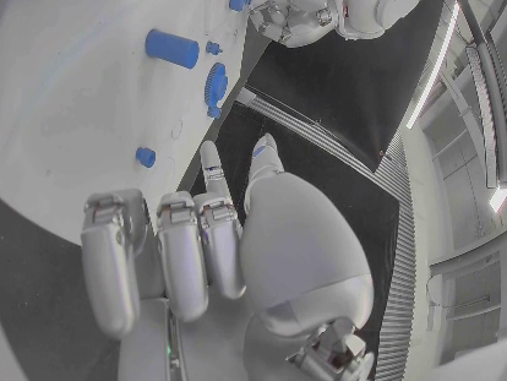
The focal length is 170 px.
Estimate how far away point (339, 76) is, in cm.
87.7
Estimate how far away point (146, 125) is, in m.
0.126
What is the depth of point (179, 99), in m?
0.176
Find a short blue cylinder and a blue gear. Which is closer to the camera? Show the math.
Short blue cylinder: at (173, 47), depth ≈ 8.9 cm
Blue gear: at (216, 88), depth ≈ 24.6 cm
Depths: 8.9 < 24.6
Closer to the camera: short blue cylinder
